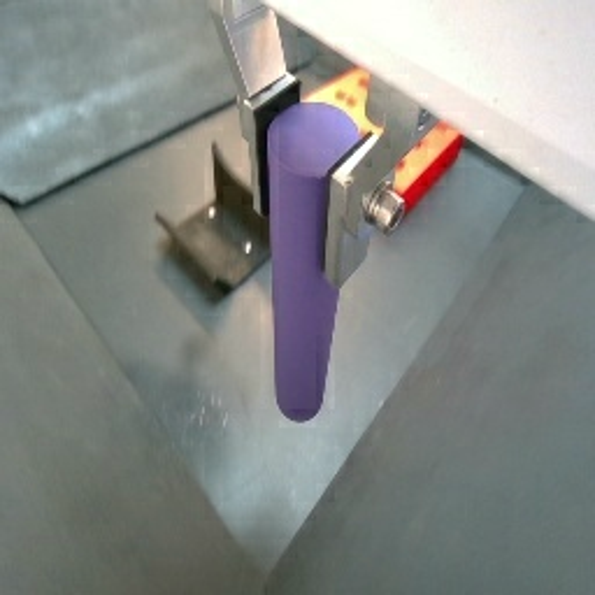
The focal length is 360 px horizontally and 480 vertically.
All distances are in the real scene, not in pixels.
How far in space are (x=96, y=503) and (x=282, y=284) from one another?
0.19 metres

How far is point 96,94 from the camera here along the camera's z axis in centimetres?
56.6

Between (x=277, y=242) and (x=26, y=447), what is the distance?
0.22m

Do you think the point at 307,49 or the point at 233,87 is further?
the point at 307,49

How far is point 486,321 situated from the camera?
380 mm

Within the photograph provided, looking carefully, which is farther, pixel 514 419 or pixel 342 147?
pixel 514 419

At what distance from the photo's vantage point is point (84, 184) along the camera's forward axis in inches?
21.41

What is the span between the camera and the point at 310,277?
147 millimetres

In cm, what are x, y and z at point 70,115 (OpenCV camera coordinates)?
(-33.3, -20.7, 54.4)

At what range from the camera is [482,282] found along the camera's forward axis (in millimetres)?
458

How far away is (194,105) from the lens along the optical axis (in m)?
0.66

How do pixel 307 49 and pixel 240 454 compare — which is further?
pixel 307 49

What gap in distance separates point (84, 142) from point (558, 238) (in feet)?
2.15

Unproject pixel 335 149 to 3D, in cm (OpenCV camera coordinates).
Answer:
(1.5, -3.6, 11.9)

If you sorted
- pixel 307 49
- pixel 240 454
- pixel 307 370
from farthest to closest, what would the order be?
1. pixel 307 49
2. pixel 240 454
3. pixel 307 370

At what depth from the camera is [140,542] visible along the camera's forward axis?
24.4 cm

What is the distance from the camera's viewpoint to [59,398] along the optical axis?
29.4cm

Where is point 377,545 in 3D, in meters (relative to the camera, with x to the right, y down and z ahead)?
(0.060, 0.129, 0.249)

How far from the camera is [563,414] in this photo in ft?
0.79

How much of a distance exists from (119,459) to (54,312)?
16.5 cm

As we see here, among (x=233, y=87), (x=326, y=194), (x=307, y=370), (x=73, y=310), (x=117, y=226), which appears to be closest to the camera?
(x=326, y=194)

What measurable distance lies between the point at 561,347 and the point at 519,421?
72 millimetres

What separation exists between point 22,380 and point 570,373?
420 mm
